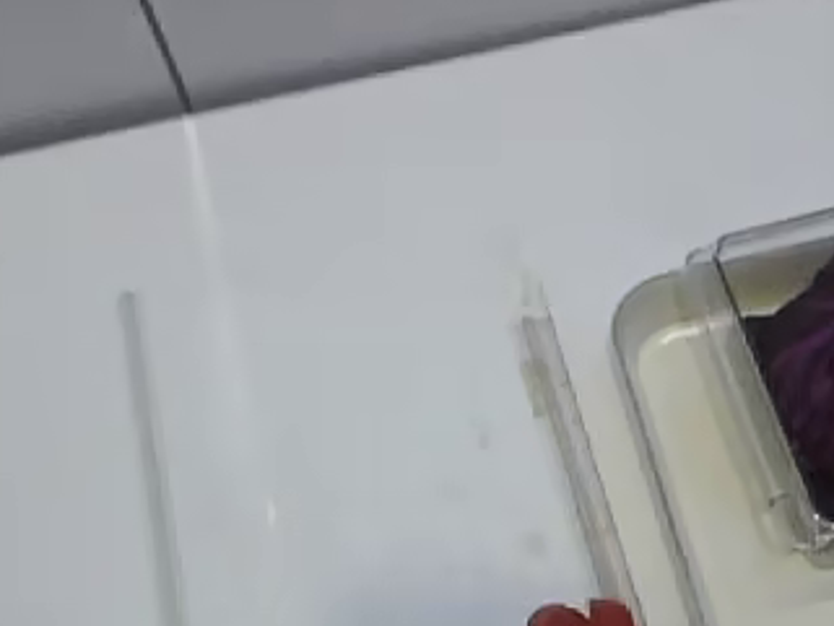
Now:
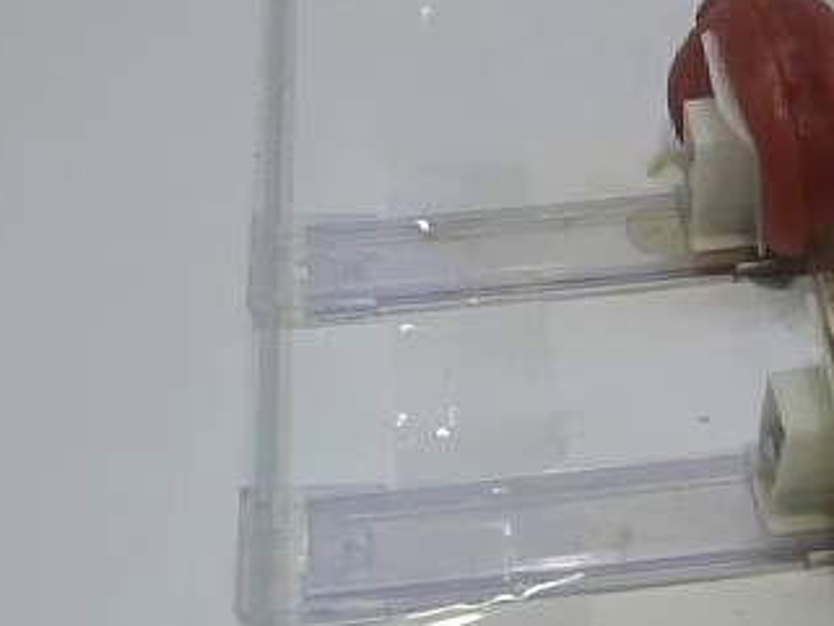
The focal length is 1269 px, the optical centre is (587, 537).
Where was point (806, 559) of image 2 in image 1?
out of view
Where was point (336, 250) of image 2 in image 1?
out of view
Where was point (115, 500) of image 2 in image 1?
out of view
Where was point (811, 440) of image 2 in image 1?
out of view
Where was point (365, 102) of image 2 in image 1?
out of view
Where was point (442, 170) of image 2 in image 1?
out of view
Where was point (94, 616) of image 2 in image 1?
out of view
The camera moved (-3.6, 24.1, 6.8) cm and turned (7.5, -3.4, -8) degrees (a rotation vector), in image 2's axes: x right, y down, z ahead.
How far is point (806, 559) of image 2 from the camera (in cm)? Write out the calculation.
Same point in image 1: out of view, so can't triangulate
Depth: about 32.2 cm
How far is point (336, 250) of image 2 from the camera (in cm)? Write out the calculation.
Same point in image 1: out of view, so can't triangulate
Depth: about 38.7 cm
